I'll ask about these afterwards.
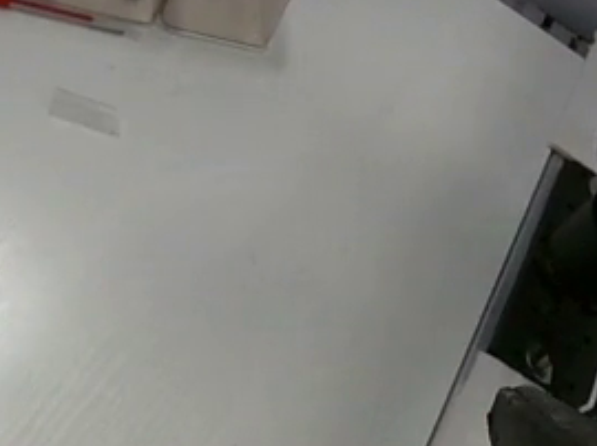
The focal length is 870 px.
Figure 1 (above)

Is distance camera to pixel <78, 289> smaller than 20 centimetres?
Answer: no
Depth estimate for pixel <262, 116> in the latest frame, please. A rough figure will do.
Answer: 57 centimetres
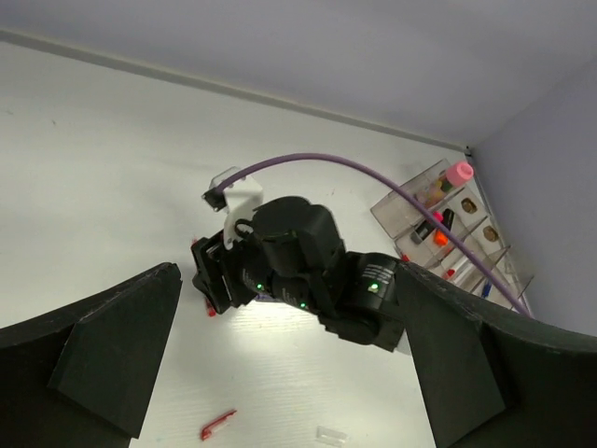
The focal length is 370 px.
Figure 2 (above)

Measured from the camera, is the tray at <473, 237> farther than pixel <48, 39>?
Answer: yes
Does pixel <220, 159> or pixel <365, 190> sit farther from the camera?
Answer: pixel <365, 190>
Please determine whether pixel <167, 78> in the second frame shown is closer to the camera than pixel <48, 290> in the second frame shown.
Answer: no
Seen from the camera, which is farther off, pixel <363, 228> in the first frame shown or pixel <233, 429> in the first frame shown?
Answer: pixel <363, 228> in the first frame shown
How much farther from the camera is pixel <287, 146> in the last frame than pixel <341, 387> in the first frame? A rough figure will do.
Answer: 23 centimetres
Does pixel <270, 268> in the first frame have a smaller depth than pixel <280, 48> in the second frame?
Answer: yes
